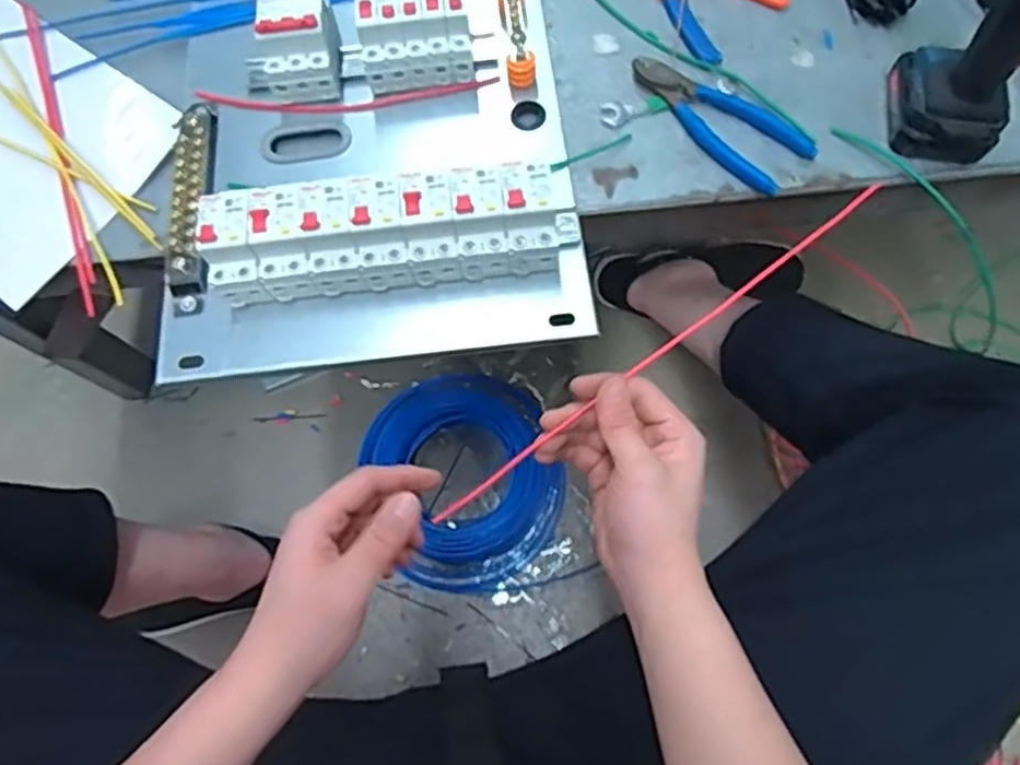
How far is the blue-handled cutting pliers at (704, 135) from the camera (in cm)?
63.2
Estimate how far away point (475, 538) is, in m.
0.909
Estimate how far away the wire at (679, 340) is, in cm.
50.0
